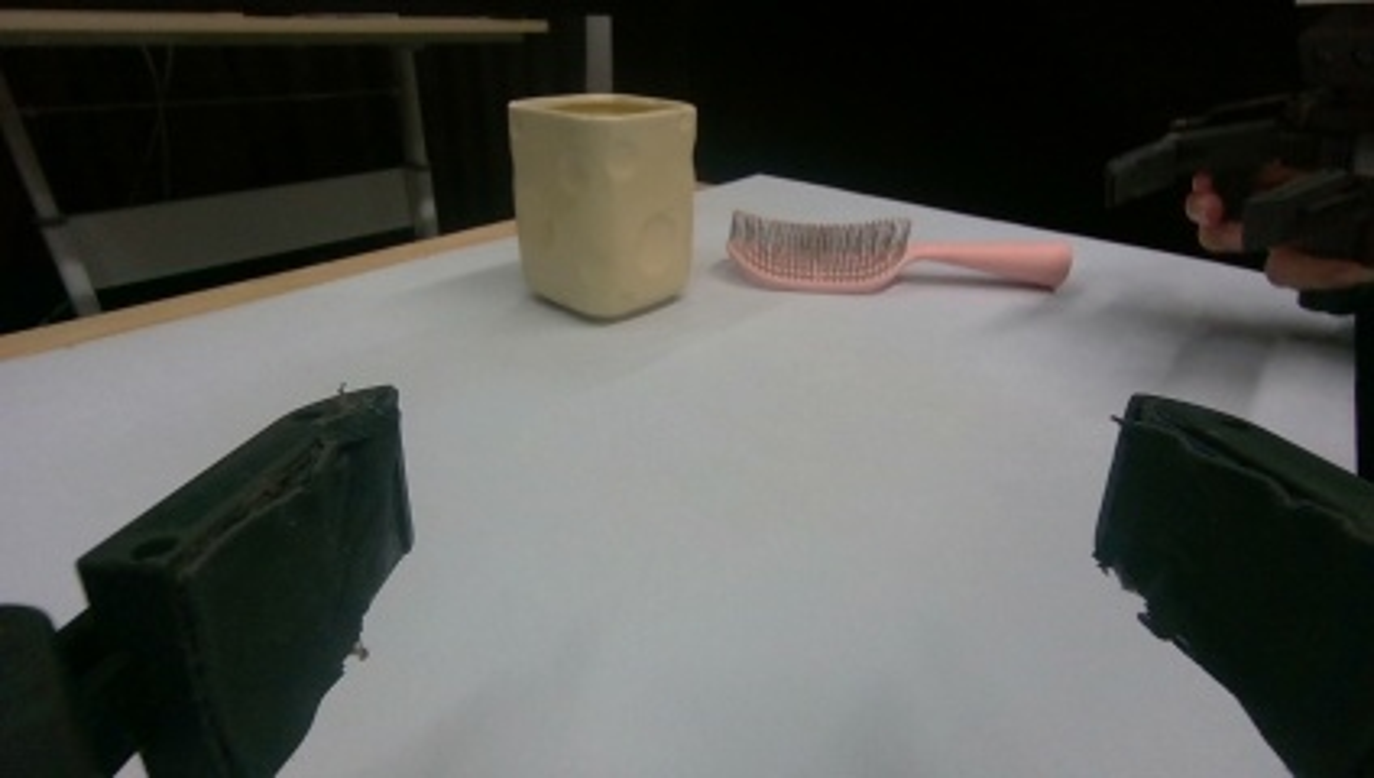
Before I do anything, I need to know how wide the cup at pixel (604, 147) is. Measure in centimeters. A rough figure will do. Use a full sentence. The span of the cup at pixel (604, 147) from edge to edge is 10 centimeters.
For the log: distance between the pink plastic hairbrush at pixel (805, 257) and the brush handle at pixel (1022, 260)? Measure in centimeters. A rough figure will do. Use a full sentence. In the real scene, the pink plastic hairbrush at pixel (805, 257) and the brush handle at pixel (1022, 260) are separated by 14 centimeters, point to point.
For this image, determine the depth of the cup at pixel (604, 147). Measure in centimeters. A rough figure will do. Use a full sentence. The camera depth at the cup at pixel (604, 147) is 35 centimeters.
